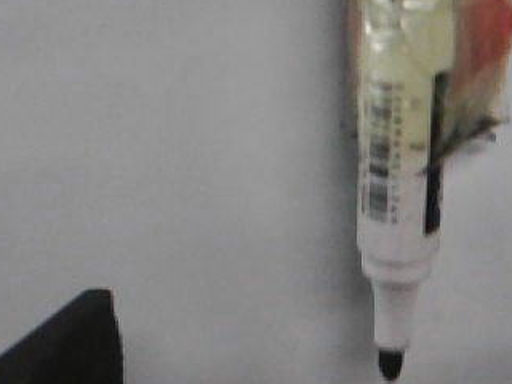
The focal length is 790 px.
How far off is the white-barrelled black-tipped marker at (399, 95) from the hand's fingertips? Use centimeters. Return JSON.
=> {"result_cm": 4.1}
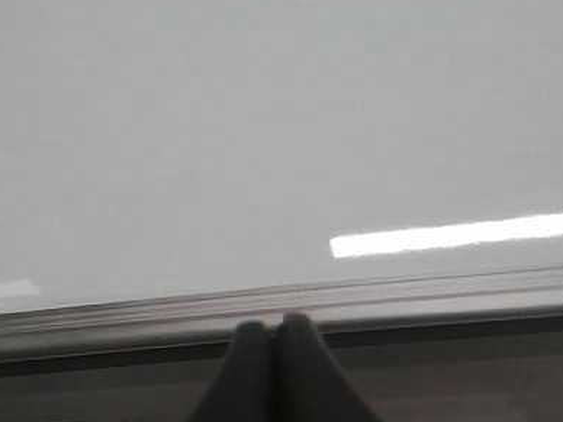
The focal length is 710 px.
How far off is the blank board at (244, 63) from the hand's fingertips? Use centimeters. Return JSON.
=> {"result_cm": 22.1}
